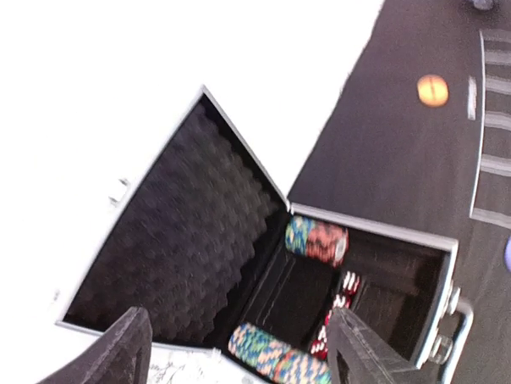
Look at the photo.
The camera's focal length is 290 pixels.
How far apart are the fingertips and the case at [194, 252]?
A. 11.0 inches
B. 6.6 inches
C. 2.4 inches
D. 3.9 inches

B

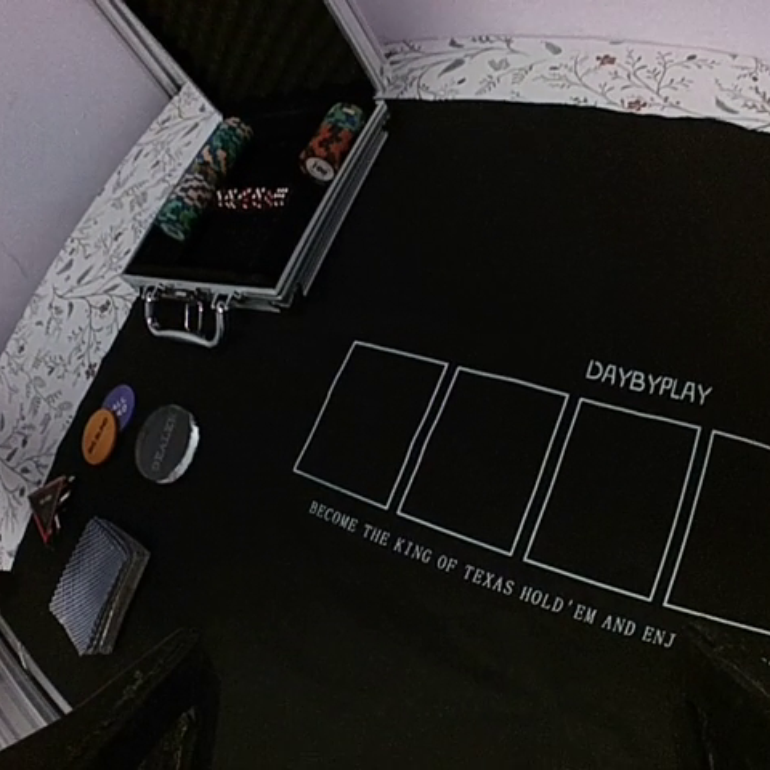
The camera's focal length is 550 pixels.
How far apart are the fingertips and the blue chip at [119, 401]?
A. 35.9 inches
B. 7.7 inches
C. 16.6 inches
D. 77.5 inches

C

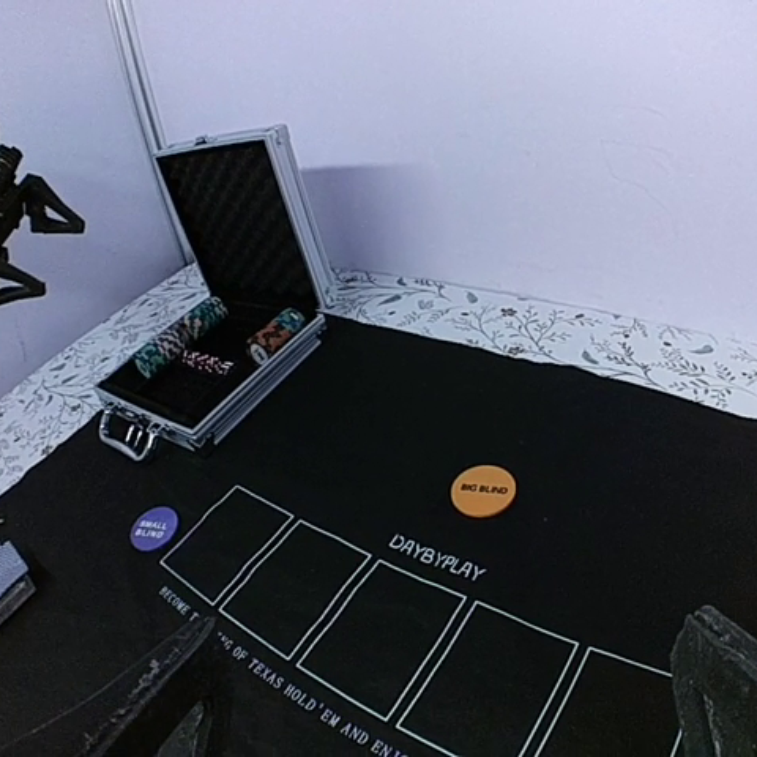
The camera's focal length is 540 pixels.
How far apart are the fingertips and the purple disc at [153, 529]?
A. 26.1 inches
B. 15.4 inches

B

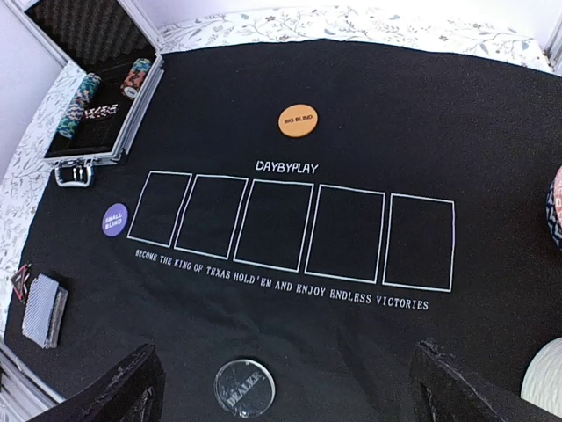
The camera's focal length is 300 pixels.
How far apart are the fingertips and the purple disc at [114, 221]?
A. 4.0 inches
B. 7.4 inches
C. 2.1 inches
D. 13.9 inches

D

